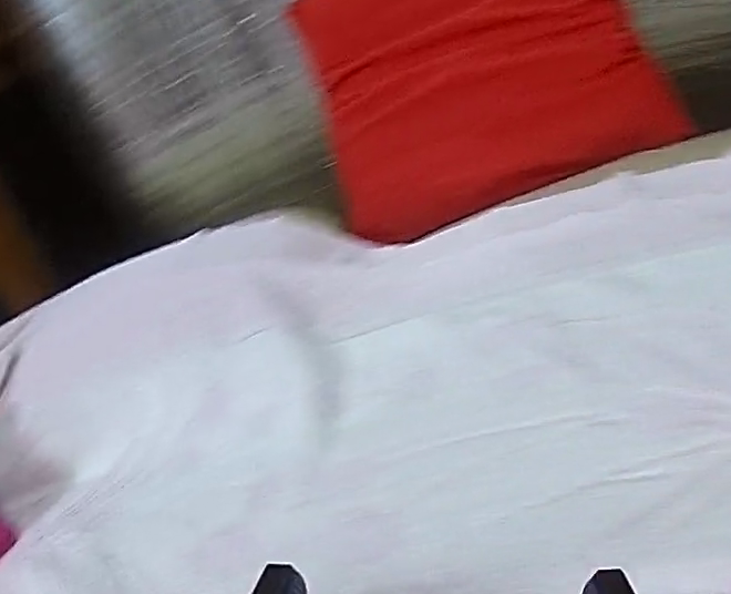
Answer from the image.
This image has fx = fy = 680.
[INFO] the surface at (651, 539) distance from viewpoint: 25 cm.
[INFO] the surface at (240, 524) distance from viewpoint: 39 cm.
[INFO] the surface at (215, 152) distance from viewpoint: 102 cm.
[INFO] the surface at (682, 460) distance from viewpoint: 28 cm.
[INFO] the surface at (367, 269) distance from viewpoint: 60 cm.
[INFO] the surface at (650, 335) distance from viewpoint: 37 cm.
